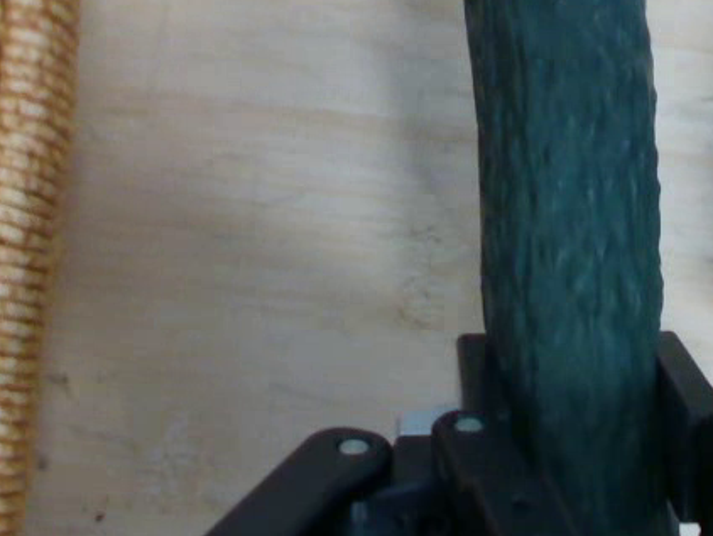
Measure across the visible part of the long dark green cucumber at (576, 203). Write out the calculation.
Actual size ≈ 3.0 cm
Edges: (481, 212), (660, 197)
Size in the image = sqrt((660 - 481)^2 + (212 - 197)^2) = 180 px
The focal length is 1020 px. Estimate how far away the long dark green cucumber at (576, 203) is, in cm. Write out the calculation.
Depth = focal length * actual size / size in the image = 1020 * 3.0 / 180 = 17.0 cm
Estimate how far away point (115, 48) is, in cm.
24.3
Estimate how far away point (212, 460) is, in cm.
23.7
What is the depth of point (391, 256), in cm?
24.1
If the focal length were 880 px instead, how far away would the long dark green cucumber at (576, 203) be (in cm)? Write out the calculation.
Depth = focal length * actual size / size in the image = 880 * 3.0 / 180 = 14.7 cm
